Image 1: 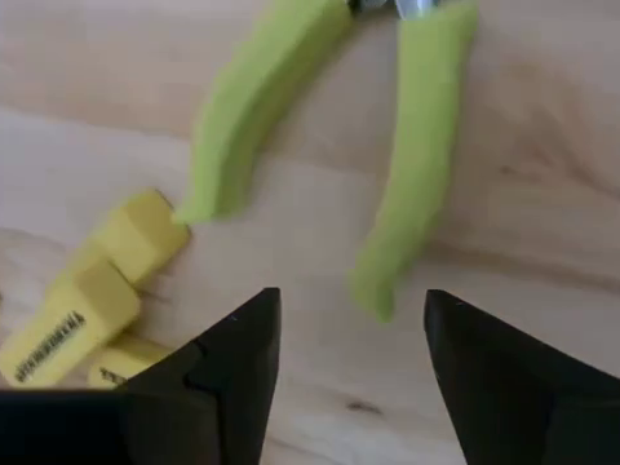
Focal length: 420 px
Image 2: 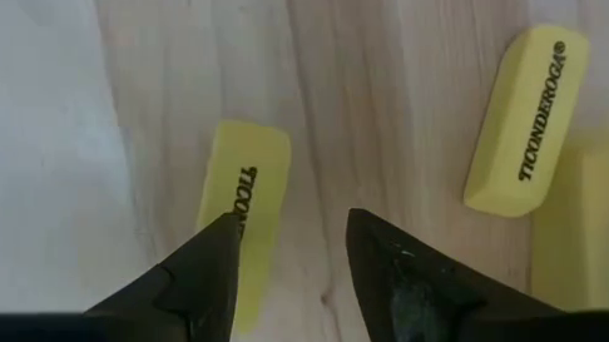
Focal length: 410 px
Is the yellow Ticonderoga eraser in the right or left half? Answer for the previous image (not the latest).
Left.

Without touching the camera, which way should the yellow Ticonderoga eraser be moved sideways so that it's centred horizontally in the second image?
Left.

